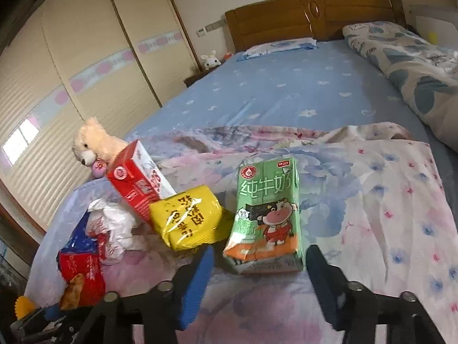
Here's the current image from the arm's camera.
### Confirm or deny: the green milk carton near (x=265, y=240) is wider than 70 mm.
no

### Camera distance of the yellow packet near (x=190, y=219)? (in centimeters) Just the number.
12.9

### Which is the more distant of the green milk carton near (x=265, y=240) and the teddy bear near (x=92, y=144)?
teddy bear

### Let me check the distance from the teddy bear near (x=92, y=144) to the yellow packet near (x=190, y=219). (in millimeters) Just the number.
457

